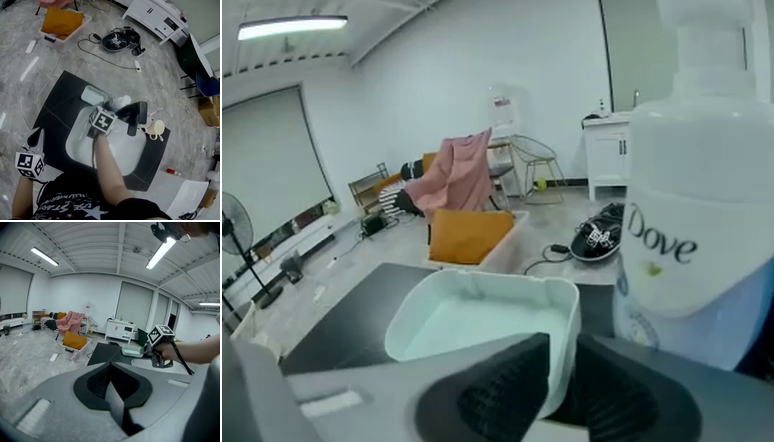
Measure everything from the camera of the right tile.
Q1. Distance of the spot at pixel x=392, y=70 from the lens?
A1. I'd estimate 3155 millimeters.

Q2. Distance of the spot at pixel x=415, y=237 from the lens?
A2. I'd estimate 2493 millimeters.

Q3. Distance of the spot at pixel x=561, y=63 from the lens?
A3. I'd estimate 2024 millimeters.

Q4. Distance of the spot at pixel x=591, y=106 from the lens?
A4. I'd estimate 2063 millimeters.

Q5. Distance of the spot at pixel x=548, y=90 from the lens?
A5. I'd estimate 2219 millimeters.

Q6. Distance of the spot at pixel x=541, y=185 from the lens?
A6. I'd estimate 2681 millimeters.

